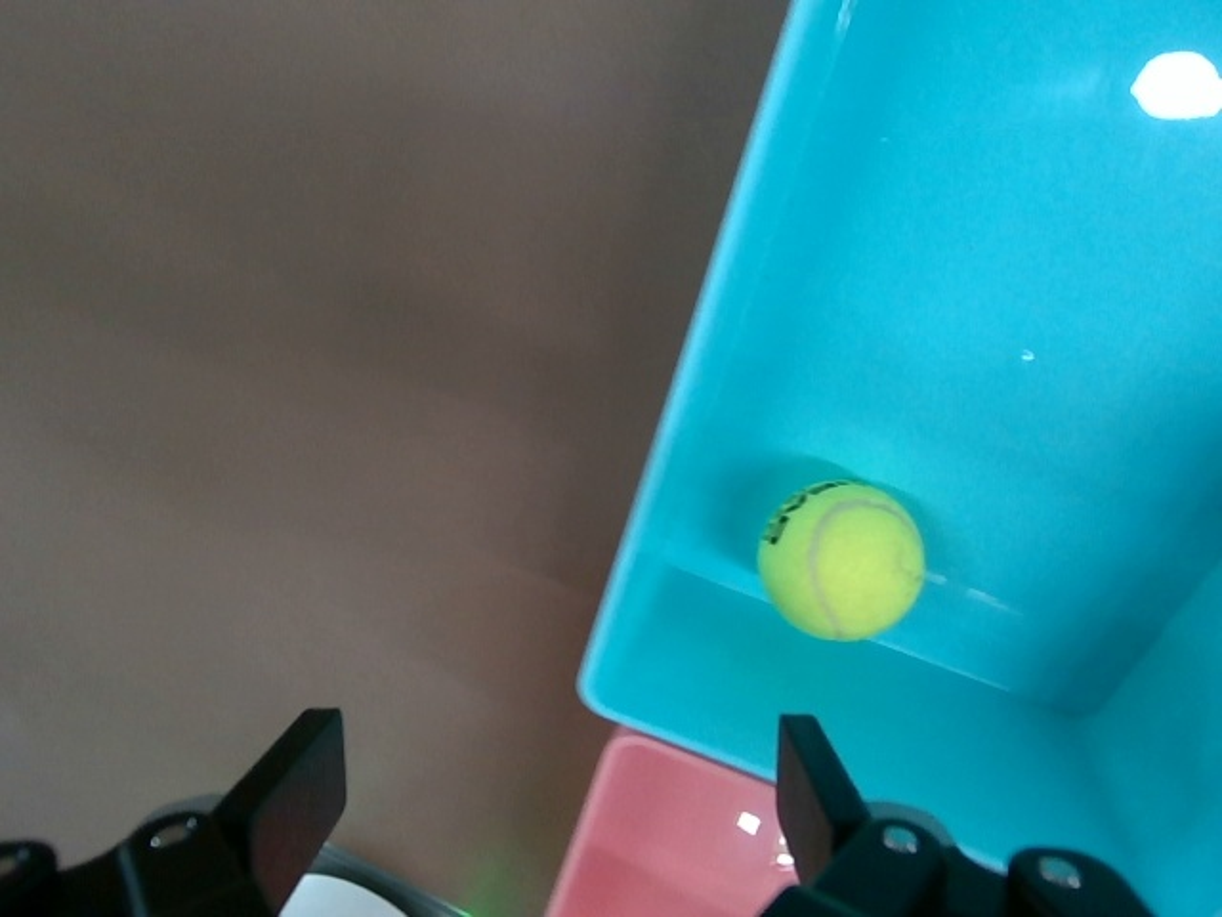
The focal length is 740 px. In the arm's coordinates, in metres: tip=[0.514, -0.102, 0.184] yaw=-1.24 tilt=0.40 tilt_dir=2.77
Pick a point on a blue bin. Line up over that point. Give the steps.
Blue bin: pixel (961, 310)
Where the gripper would land: (693, 439)
Offset right in the image ≈ 0.099 m
Offset up in the image ≈ 0.059 m
Image right, in the arm's axes = (cos(yaw), sin(yaw)) = (cos(-1.24), sin(-1.24)) = (0.325, -0.946)
Image up, in the arm's axes = (-sin(yaw), cos(yaw)) = (0.946, 0.325)
Move = offset right × image right + offset up × image up = 0.099 × (0.325, -0.946) + 0.059 × (0.946, 0.325) = (0.088, -0.074) m
Target = tip + move = (0.514, -0.102) + (0.088, -0.074) = (0.602, -0.176) m
Length of the move = √(0.088² + (-0.074)²) = 0.115 m
Lined up already (within 0.02 m)? 0.115 ≥ 0.02, so no
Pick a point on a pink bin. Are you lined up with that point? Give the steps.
Pink bin: pixel (676, 839)
Where the gripper would land: (693, 439)
Offset right in the image ≈ -0.003 m
Offset up in the image ≈ -0.257 m
Image right, in the arm's axes = (cos(yaw), sin(yaw)) = (cos(-1.24), sin(-1.24)) = (0.325, -0.946)
Image up, in the arm's axes = (-sin(yaw), cos(yaw)) = (0.946, 0.325)
Move = offset right × image right + offset up × image up = -0.003 × (0.325, -0.946) + (-0.257) × (0.946, 0.325) = (-0.244, -0.081) m
Target = tip + move = (0.514, -0.102) + (-0.244, -0.081) = (0.270, -0.183) m
Length of the move = √((-0.244)² + (-0.081)²) = 0.257 m
Lined up (within 0.02 m)? 0.257 ≥ 0.02, so no
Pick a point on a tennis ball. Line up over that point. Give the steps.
Tennis ball: pixel (842, 554)
Where the gripper would land: (693, 439)
Offset right in the image ≈ 0.063 m
Offset up in the image ≈ -0.016 m
Image right, in the arm's axes = (cos(yaw), sin(yaw)) = (cos(-1.24), sin(-1.24)) = (0.325, -0.946)
Image up, in the arm's axes = (-sin(yaw), cos(yaw)) = (0.946, 0.325)
Move = offset right × image right + offset up × image up = 0.063 × (0.325, -0.946) + (-0.016) × (0.946, 0.325) = (0.005, -0.065) m
Target = tip + move = (0.514, -0.102) + (0.005, -0.065) = (0.519, -0.167) m
Length of the move = √(0.005² + (-0.065)²) = 0.065 m
Lined up already (within 0.02 m)? 0.065 ≥ 0.02, so no
